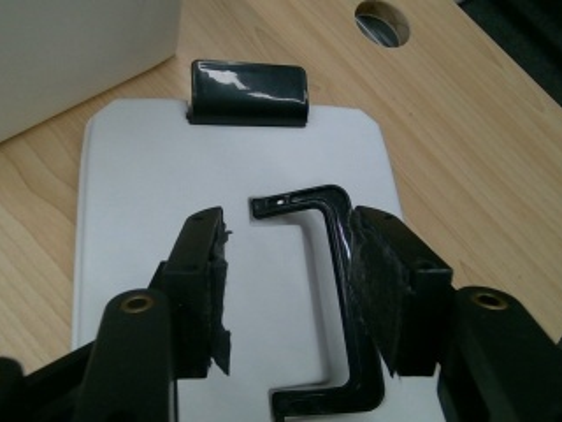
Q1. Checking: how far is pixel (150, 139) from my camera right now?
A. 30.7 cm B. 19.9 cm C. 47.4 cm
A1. B

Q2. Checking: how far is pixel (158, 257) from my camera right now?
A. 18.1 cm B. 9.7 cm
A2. A

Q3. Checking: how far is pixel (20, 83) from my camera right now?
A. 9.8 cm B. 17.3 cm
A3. B

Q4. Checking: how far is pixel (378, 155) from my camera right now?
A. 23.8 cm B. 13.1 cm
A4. A

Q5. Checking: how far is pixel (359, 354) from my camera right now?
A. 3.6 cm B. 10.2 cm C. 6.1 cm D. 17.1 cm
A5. D

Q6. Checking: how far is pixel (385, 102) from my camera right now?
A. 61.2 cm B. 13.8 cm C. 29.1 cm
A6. C

